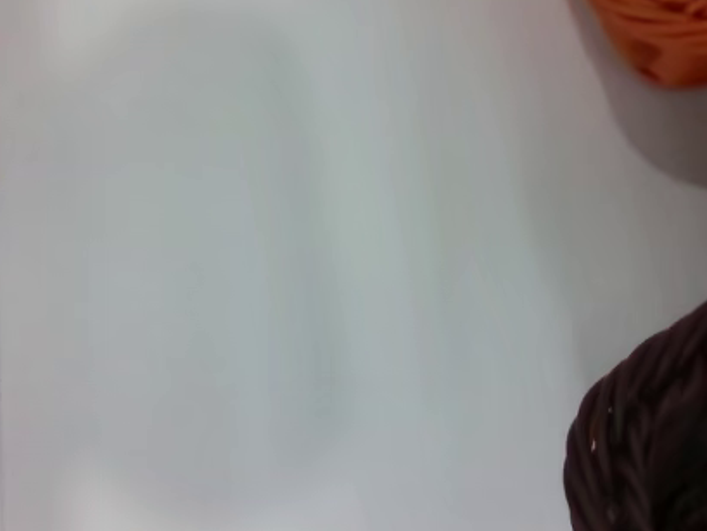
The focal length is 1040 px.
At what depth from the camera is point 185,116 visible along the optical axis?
368mm

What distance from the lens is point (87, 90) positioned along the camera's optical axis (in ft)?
1.215

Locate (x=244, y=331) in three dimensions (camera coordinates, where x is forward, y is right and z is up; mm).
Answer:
(346, -36, -22)

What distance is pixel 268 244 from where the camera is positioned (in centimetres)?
35.4

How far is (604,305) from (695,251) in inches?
1.48

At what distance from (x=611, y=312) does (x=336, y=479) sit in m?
0.106

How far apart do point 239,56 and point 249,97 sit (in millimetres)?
17

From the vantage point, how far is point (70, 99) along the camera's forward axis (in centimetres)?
36.9

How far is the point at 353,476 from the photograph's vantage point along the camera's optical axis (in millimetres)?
333

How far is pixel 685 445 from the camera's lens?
0.328m

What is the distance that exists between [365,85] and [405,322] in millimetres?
88

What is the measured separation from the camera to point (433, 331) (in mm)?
347

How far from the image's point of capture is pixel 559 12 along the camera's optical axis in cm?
38.2

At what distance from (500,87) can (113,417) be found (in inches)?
6.88

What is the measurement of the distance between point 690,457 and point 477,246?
0.311ft

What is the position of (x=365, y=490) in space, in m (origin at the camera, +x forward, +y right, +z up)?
(0.331, 0.004, -0.070)

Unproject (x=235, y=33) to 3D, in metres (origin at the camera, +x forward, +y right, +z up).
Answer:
(0.378, -0.043, 0.084)

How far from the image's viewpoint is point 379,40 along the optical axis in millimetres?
378
